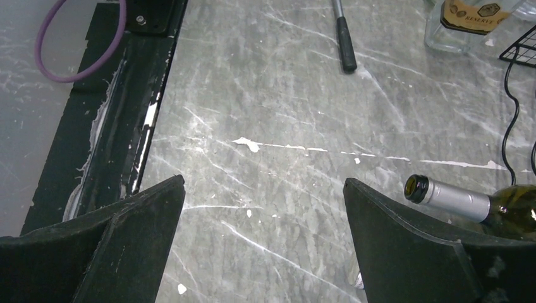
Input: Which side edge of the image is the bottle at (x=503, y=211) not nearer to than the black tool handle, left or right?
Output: left
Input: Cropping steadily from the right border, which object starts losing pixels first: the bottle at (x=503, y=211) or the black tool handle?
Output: the bottle
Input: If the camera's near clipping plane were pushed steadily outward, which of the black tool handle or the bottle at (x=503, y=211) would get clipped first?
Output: the bottle
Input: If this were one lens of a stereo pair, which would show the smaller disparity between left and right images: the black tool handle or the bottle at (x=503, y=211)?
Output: the black tool handle
